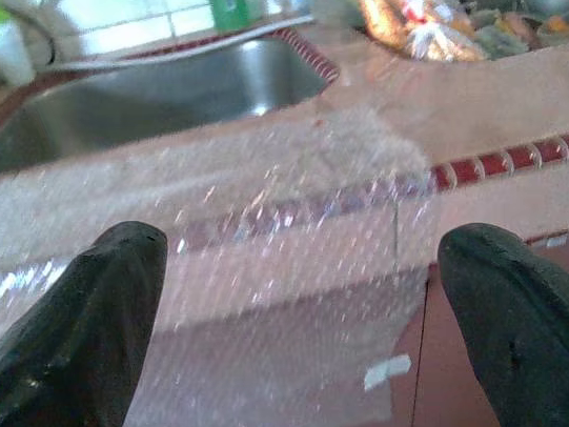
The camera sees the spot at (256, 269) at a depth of 0.273 m.
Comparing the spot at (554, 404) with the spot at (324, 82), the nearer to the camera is the spot at (554, 404).
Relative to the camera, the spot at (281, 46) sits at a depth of 0.624 m.
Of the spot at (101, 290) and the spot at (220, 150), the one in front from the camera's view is the spot at (101, 290).
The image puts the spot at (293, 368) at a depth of 0.402 m.
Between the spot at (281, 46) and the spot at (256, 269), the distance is 0.450 m.
